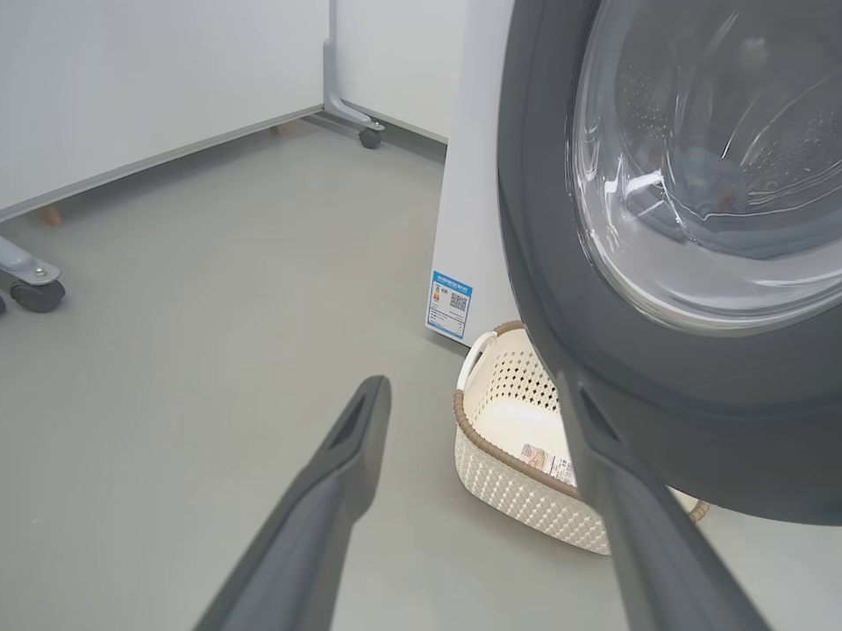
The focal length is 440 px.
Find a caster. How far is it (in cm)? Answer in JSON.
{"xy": [38, 296], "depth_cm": 60.7}
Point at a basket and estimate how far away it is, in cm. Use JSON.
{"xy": [545, 492], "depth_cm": 41.7}
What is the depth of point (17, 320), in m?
0.59
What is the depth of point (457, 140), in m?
0.50
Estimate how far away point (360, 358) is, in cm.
64.9
